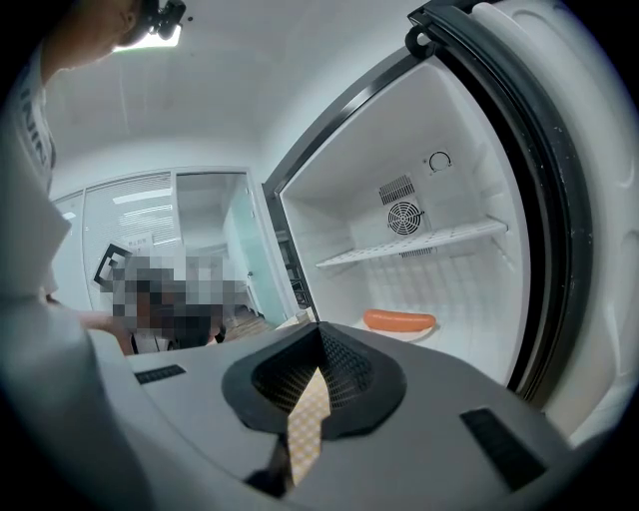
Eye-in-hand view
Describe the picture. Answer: A wide-angle gripper view shows an open, mostly empty fridge with a long orange item on a white plate, and a room with a pixelated area to the left.
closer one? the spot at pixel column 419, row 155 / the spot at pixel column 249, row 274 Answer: Looks like the spot at pixel column 419, row 155.
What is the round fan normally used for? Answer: Circulating air.
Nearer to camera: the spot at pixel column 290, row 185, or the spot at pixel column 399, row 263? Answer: The spot at pixel column 290, row 185 is closest.
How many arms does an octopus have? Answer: An octopus has eight arms.
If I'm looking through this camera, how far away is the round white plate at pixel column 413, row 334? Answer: Approximately 26.0 cm.
